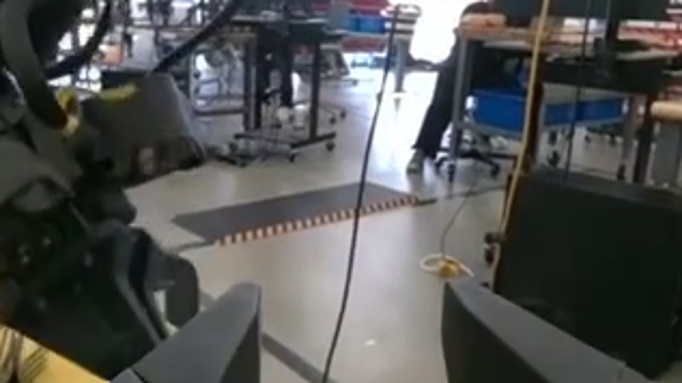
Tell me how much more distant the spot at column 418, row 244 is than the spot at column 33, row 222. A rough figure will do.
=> Something like 3.0 m.
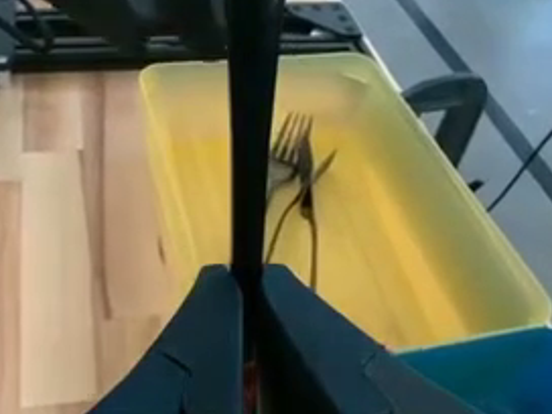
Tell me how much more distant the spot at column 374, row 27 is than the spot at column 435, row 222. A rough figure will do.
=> Something like 1.8 m.
